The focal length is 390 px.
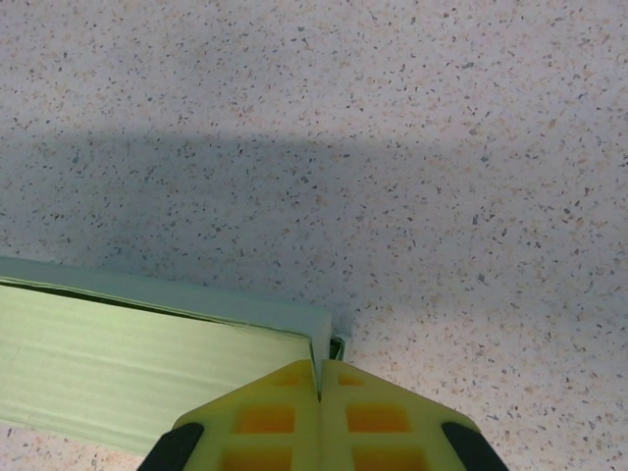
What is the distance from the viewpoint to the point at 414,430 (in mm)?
63

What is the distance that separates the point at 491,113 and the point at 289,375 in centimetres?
20.3

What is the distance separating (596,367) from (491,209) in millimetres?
92

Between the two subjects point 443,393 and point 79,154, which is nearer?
point 443,393

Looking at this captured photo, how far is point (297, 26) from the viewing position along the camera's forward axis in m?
0.252

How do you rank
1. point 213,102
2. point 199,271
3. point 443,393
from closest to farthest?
1. point 443,393
2. point 199,271
3. point 213,102

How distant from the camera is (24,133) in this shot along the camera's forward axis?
0.855 feet

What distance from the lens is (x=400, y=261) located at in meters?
0.209

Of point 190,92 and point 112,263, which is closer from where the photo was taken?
point 112,263

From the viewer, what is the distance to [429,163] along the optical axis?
0.219 metres

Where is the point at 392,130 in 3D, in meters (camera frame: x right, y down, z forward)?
(0.045, -0.065, 0.227)

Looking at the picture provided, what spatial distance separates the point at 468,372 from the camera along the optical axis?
0.631 feet

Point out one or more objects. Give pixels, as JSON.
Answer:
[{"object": "paper box", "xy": [128, 363]}]

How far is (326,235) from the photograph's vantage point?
0.714ft

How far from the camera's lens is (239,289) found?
0.217 metres

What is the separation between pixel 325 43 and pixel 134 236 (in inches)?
6.73

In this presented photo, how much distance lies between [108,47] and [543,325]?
1.067ft

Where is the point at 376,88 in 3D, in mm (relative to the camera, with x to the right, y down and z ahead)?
(37, -92, 234)
